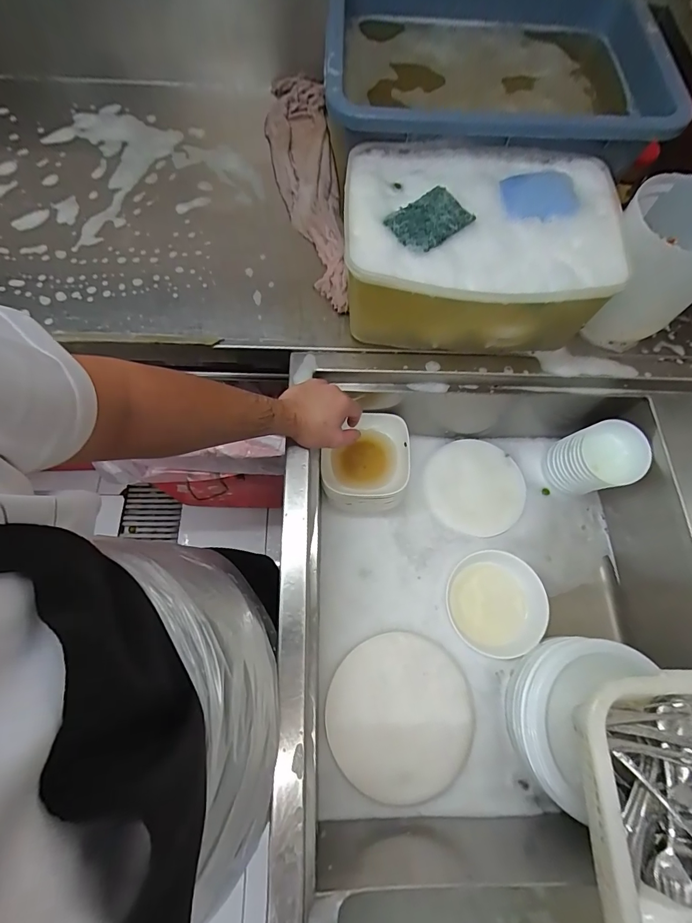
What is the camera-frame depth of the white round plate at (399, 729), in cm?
62.5
